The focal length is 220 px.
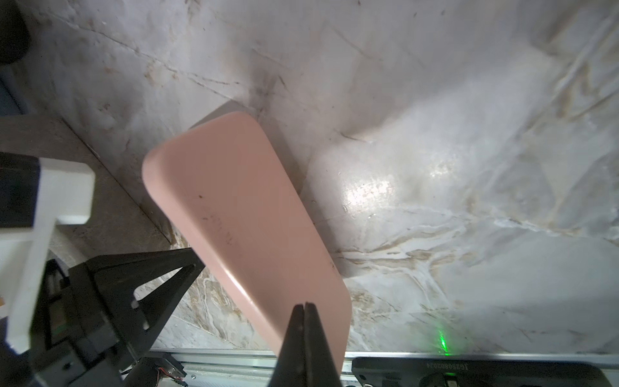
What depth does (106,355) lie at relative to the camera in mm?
121

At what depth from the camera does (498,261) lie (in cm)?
14.4

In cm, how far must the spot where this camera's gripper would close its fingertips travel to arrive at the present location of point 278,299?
1.8

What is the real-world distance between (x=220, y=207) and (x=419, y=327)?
0.204 metres

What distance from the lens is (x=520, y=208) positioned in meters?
0.125

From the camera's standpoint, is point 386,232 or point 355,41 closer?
point 355,41

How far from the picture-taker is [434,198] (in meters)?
0.137

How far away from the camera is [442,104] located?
0.113 meters

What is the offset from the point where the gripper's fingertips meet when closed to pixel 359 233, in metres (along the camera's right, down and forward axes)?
(0.041, -0.022, 0.071)

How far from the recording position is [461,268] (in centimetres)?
15.4

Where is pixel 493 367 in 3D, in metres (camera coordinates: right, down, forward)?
(0.160, 0.138, 0.184)

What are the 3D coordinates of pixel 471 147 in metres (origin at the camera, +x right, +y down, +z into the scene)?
(0.090, -0.023, 0.118)

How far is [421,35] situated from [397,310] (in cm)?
19.1

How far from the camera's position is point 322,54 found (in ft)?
0.386

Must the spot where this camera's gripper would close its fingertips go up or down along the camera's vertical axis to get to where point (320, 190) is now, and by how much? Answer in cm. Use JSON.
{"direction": "up", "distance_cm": 5.2}

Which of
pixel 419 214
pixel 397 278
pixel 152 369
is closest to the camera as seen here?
pixel 419 214

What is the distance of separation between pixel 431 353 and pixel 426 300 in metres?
0.070

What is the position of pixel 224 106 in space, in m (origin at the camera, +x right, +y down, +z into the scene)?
(-0.055, -0.055, 0.149)

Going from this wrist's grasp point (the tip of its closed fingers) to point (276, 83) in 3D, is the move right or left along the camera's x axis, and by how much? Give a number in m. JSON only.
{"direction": "left", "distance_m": 0.018}

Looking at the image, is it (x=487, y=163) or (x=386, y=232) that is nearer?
(x=487, y=163)

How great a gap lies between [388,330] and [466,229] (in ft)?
0.415

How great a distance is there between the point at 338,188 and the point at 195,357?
0.451 meters

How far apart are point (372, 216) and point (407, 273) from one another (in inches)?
2.22

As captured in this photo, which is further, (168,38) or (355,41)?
(168,38)

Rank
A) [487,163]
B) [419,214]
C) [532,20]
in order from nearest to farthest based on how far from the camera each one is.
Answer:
[532,20]
[487,163]
[419,214]

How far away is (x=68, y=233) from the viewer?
0.563 ft

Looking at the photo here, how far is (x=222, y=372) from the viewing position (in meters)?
0.400
